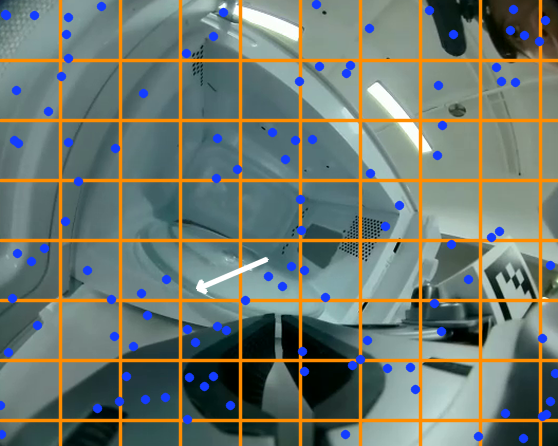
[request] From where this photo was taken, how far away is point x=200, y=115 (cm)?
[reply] 19.3 cm
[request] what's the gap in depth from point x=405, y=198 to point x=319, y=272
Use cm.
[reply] 7.3 cm
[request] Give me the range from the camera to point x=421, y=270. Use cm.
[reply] 19.2 cm
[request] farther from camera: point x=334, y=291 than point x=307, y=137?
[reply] yes
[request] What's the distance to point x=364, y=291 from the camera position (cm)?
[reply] 19.3 cm
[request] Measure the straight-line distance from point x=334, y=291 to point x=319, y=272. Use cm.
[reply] 4.7 cm
